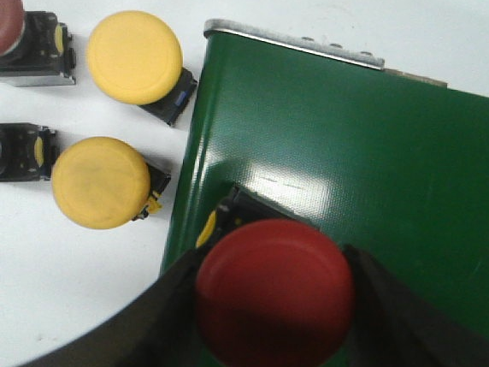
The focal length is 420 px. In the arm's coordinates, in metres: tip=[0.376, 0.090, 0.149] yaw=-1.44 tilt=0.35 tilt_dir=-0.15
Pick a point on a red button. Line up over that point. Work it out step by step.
Red button: pixel (274, 283)
Where the gripper would land: (272, 302)
Error right in the picture ≈ -0.003 m
Error up in the picture ≈ 0.009 m
Picture right, in the arm's axes = (cos(yaw), sin(yaw)) = (cos(-1.44), sin(-1.44)) = (0.130, -0.991)
Picture up, in the arm's axes = (-sin(yaw), cos(yaw)) = (0.991, 0.130)
Move = error right × picture right + error up × picture up = -0.003 × (0.130, -0.991) + 0.009 × (0.991, 0.130) = (0.009, 0.004) m
Goal = tip + move = (0.376, 0.090) + (0.009, 0.004) = (0.385, 0.094) m
Length of the move = √(0.009² + 0.004²) = 0.010 m
Lined up before moving (within 0.02 m)? 0.010 < 0.02, so yes
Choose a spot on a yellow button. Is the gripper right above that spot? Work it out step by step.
Yellow button: pixel (133, 50)
Where the gripper would land: (272, 302)
Error right in the picture ≈ -0.052 m
Error up in the picture ≈ 0.083 m
Picture right, in the arm's axes = (cos(yaw), sin(yaw)) = (cos(-1.44), sin(-1.44)) = (0.130, -0.991)
Picture up, in the arm's axes = (-sin(yaw), cos(yaw)) = (0.991, 0.130)
Move = error right × picture right + error up × picture up = -0.052 × (0.130, -0.991) + 0.083 × (0.991, 0.130) = (0.075, 0.062) m
Goal = tip + move = (0.376, 0.090) + (0.075, 0.062) = (0.451, 0.152) m
Length of the move = √(0.075² + 0.062²) = 0.097 m
Lined up (within 0.02 m)? 0.097 ≥ 0.02, so no
